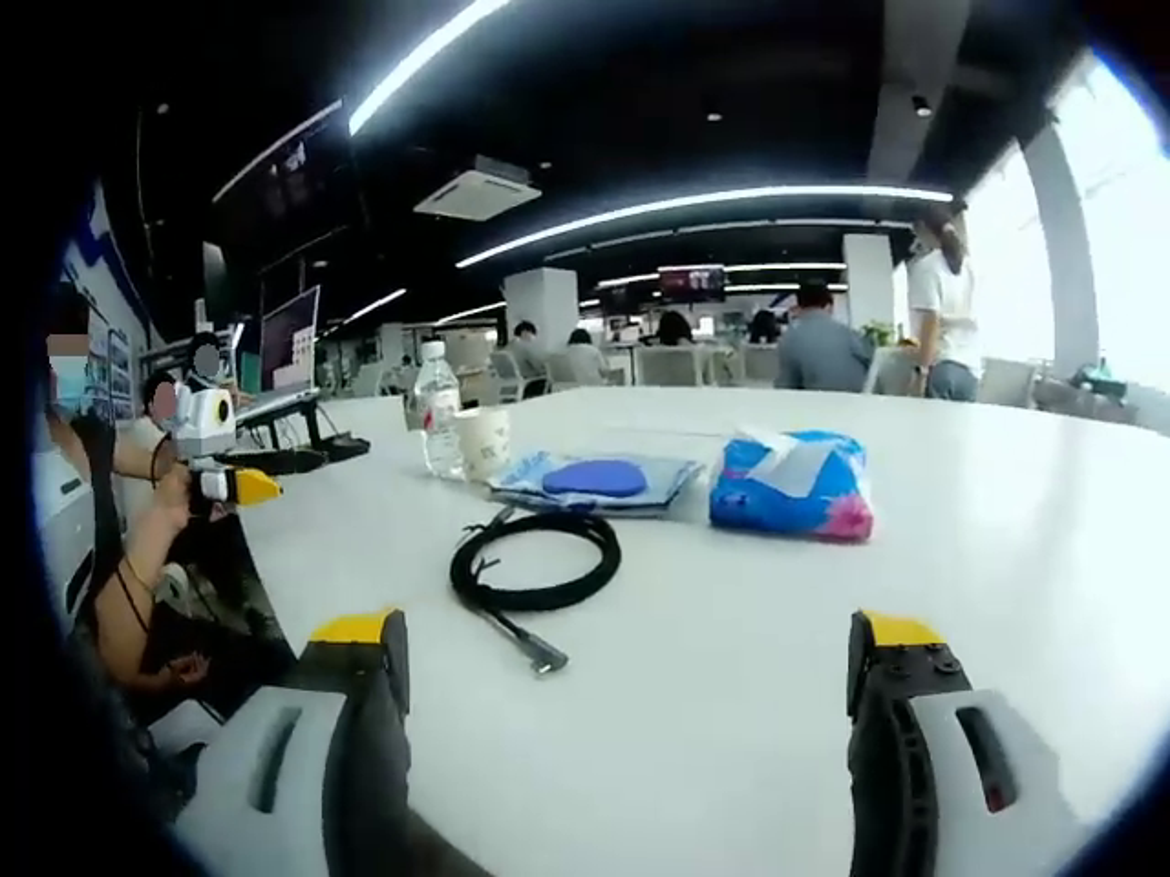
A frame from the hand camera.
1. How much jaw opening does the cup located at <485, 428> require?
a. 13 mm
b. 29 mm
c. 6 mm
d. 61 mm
d. 61 mm
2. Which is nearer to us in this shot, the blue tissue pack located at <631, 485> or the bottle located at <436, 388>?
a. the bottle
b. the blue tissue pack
b. the blue tissue pack
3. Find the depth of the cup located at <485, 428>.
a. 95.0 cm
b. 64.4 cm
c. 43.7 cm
c. 43.7 cm
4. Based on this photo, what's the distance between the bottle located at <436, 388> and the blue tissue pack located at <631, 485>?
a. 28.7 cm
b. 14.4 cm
a. 28.7 cm
